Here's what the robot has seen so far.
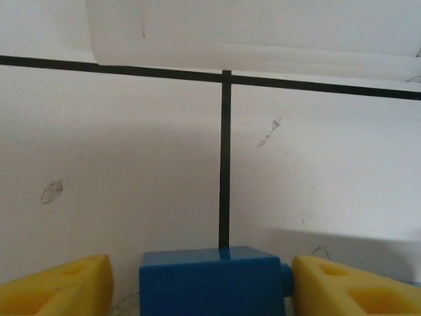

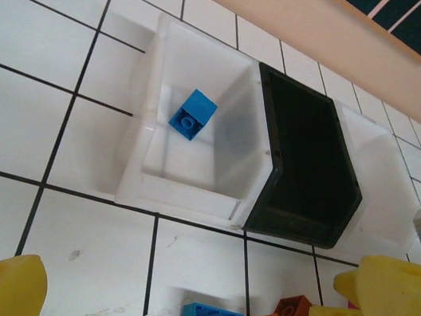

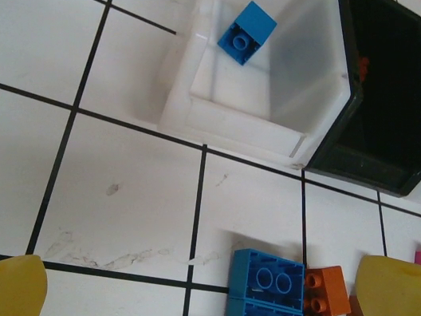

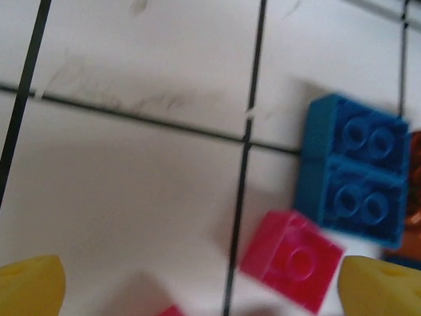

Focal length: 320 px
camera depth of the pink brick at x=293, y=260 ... 0.13 metres
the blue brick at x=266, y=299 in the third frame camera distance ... 0.21 metres
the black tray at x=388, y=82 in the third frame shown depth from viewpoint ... 0.33 metres
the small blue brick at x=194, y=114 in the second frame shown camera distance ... 0.33 metres
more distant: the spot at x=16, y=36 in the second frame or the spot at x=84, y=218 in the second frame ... the spot at x=16, y=36 in the second frame
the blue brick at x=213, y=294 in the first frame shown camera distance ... 0.08 metres
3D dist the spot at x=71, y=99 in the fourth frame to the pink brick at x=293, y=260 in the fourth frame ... 0.11 metres
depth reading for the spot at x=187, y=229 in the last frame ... 0.14 metres
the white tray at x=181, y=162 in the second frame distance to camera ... 0.33 metres
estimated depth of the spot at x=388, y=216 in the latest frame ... 0.15 metres
